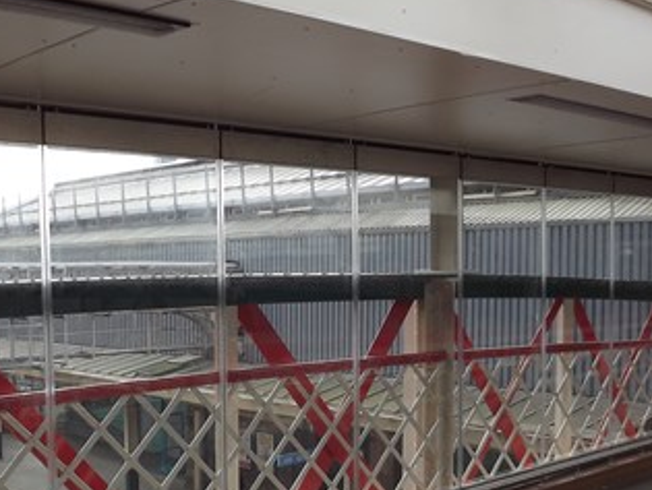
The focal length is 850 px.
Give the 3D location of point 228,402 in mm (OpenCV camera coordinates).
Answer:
(-358, 579, 3076)

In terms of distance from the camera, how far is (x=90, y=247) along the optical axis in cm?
266

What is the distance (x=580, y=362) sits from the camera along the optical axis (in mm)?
4822

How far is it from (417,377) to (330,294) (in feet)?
2.34

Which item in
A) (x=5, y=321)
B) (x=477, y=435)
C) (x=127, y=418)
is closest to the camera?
(x=5, y=321)

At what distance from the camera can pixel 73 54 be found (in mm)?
1949

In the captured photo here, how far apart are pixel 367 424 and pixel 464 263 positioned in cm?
89

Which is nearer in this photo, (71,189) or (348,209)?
(71,189)

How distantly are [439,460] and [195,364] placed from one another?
4.63 ft

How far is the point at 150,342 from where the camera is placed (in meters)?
2.89

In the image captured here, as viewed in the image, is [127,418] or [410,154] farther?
[410,154]

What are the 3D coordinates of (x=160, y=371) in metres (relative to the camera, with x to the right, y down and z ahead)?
(-0.58, 0.44, 2.91)

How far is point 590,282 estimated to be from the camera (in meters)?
4.79

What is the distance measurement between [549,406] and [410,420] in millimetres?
1218

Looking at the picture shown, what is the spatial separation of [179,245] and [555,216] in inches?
88.5

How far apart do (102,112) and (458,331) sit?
6.47 feet

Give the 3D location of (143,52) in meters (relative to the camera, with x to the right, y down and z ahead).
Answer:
(-0.41, -0.43, 1.95)

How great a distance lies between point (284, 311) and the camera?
3.32 meters

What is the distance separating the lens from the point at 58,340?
256 cm

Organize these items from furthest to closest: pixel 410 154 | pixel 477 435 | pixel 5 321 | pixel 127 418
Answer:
pixel 477 435 → pixel 410 154 → pixel 127 418 → pixel 5 321

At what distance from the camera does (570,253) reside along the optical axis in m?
4.56

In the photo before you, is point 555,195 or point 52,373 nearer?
point 52,373

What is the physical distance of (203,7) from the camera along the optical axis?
5.38ft
